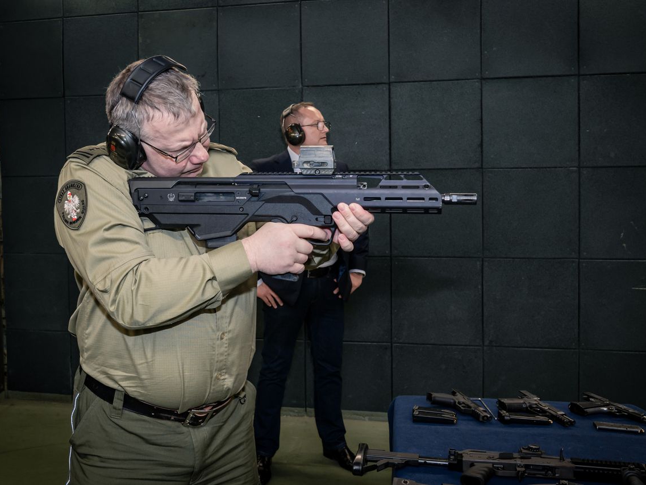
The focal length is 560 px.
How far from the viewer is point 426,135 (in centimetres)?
343

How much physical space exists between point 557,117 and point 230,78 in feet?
6.69

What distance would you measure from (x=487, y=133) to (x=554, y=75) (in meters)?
0.50

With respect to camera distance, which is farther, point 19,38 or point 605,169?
point 19,38

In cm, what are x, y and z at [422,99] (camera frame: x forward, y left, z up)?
(342, -61, 87)

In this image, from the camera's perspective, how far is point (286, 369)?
2.92 meters

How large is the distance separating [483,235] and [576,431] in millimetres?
1760

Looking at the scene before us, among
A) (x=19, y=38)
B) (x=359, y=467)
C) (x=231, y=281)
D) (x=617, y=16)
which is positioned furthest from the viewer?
(x=19, y=38)

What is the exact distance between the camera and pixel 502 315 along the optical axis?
340cm

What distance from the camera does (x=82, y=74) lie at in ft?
12.5

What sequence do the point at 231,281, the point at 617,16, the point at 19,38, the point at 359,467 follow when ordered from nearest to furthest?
the point at 231,281 → the point at 359,467 → the point at 617,16 → the point at 19,38

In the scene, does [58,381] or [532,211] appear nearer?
[532,211]

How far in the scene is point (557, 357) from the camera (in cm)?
335

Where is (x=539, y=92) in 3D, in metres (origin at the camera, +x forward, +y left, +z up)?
(3.29, -1.28, 0.88)

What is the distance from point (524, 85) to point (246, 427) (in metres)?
2.69

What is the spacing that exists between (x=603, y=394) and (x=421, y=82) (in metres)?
2.15

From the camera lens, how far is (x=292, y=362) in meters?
3.62

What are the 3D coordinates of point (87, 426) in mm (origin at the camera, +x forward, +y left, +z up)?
(1338, 554, -434)

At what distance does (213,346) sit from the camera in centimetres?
135

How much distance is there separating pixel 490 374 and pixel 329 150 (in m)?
2.39

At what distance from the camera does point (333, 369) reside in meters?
2.99

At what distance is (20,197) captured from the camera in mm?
3925

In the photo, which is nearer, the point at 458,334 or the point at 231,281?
the point at 231,281
